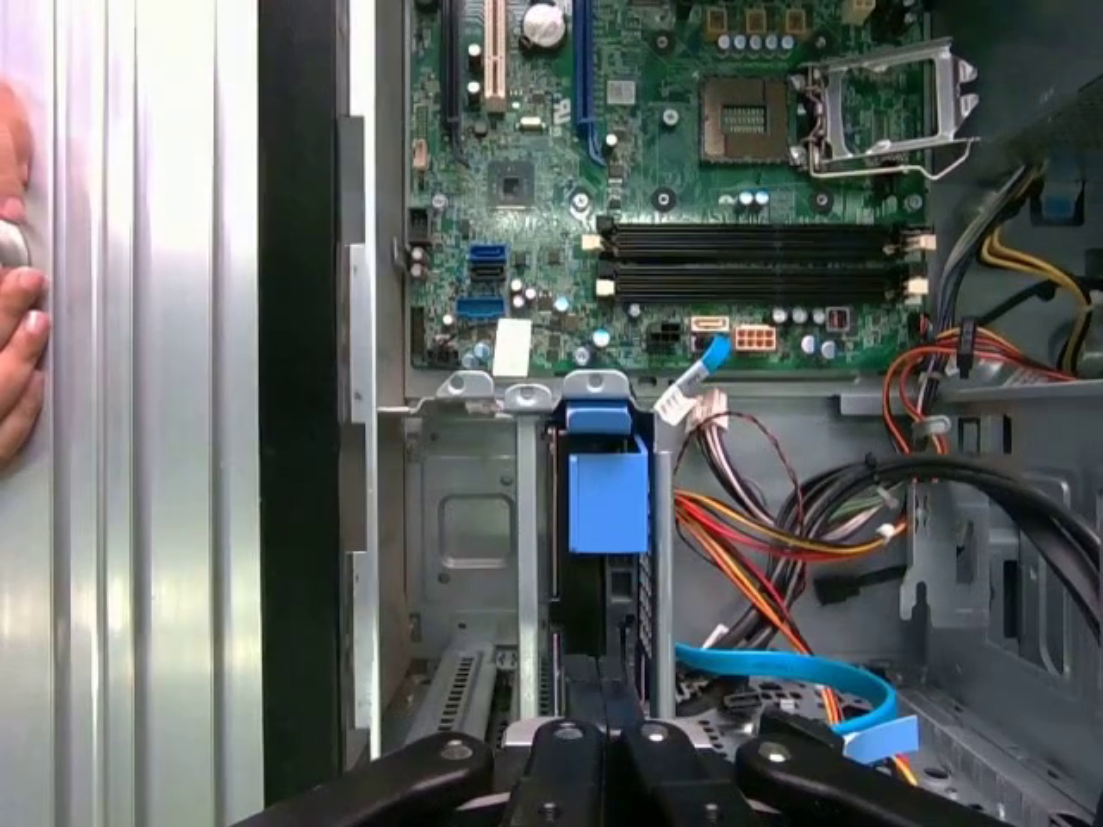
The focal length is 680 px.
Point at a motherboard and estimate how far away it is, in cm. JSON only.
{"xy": [617, 193], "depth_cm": 32.5}
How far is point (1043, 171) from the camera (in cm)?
31.7
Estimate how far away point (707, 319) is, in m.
0.317
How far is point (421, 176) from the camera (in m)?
0.323
